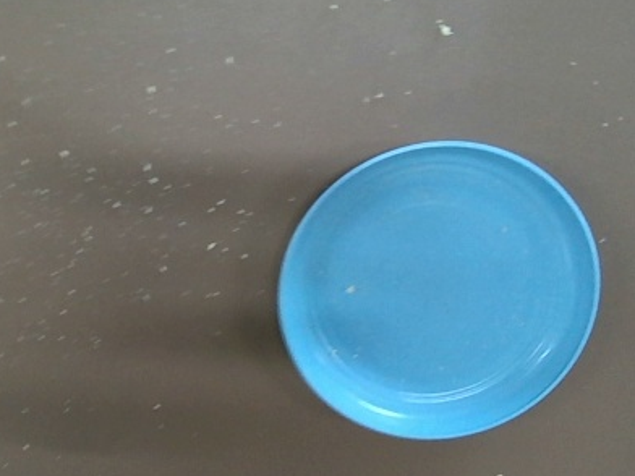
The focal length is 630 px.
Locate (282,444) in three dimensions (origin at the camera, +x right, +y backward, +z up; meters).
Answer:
(-0.026, -0.451, -0.152)

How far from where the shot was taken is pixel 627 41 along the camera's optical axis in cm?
39.3

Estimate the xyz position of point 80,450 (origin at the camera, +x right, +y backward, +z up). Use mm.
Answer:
(-178, -447, -160)

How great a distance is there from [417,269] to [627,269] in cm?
13.8

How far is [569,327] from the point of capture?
16.27 inches

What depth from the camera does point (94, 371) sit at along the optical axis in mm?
432

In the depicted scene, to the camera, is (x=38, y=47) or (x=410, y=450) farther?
(x=410, y=450)

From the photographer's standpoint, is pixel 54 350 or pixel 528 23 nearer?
pixel 528 23

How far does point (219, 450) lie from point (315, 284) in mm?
150

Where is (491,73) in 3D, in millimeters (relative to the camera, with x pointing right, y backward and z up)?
(103, -394, 98)

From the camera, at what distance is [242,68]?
0.387 meters

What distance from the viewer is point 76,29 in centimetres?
37.7

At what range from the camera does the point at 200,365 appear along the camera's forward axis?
1.422 feet

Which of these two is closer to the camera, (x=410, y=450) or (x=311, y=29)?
(x=311, y=29)

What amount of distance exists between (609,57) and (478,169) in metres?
0.099

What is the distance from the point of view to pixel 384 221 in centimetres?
40.5

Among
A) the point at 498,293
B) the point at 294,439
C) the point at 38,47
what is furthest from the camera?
the point at 294,439

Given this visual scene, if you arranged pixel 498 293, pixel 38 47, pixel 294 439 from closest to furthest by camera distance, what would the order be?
1. pixel 38 47
2. pixel 498 293
3. pixel 294 439

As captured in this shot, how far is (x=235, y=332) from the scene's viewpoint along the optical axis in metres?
0.428

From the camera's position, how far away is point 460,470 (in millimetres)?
460

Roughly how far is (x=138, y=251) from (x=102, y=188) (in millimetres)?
47

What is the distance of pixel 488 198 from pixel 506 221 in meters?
0.019

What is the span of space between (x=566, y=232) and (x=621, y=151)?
2.42 inches
